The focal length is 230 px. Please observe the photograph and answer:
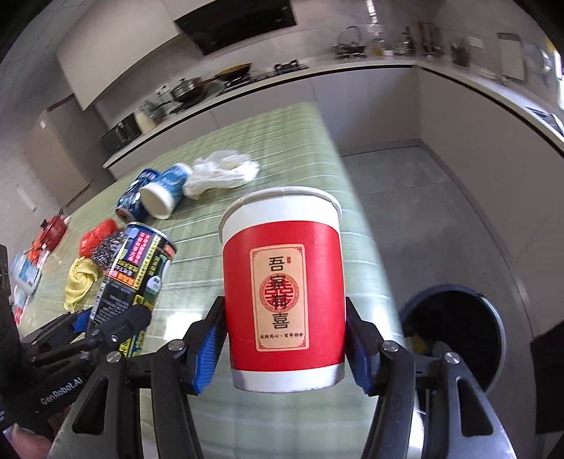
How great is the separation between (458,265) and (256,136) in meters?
1.152

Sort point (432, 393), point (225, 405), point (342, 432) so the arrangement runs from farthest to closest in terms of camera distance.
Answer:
point (225, 405) > point (342, 432) > point (432, 393)

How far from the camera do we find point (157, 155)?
1.719m

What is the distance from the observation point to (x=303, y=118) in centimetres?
44.2

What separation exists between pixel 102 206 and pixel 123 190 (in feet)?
0.354

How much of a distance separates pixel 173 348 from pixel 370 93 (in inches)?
71.29

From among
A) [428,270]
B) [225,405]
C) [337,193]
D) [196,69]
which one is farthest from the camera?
[196,69]

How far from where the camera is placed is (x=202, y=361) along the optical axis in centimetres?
6.8

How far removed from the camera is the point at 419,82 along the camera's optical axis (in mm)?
1204

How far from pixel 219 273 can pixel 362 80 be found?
1678mm

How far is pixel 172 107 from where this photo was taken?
184.8cm

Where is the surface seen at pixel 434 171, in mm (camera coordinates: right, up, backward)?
(1173, 463, -1396)

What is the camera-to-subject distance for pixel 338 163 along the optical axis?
1.003ft

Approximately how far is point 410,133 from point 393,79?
510mm

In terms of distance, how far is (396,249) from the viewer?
110.2 cm

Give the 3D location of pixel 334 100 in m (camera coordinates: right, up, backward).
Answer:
(0.385, 0.956, -1.431)

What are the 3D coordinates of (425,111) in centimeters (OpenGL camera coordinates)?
(111.6, 94.7, -131.3)

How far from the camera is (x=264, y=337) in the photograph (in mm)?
75

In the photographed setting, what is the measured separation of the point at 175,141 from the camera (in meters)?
1.641

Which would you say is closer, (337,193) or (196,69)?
(337,193)

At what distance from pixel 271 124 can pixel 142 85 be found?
2215mm

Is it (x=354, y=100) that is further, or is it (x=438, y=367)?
(x=354, y=100)

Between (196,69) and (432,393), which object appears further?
(196,69)
